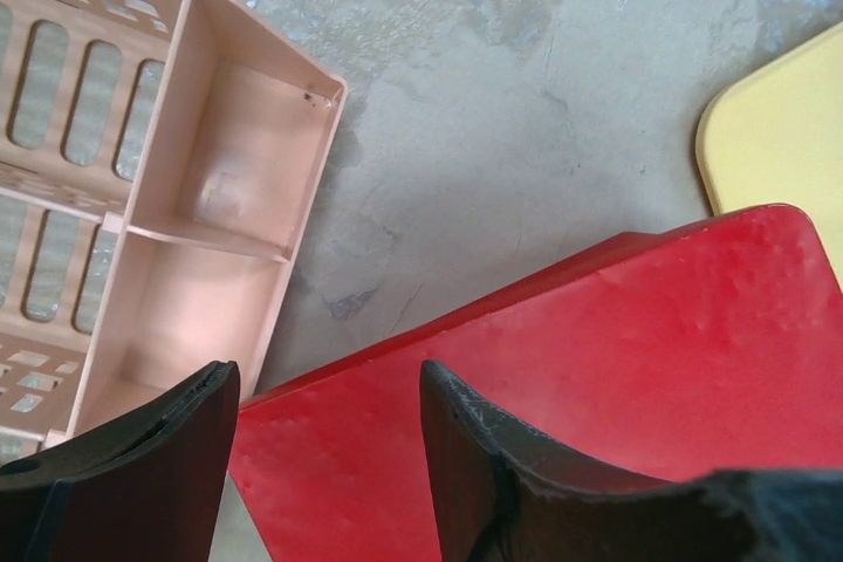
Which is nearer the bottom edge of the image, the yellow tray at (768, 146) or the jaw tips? The jaw tips
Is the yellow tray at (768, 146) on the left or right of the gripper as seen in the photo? Right
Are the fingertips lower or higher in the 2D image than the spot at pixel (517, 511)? Higher
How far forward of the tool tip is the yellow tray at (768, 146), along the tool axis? 18.4 centimetres
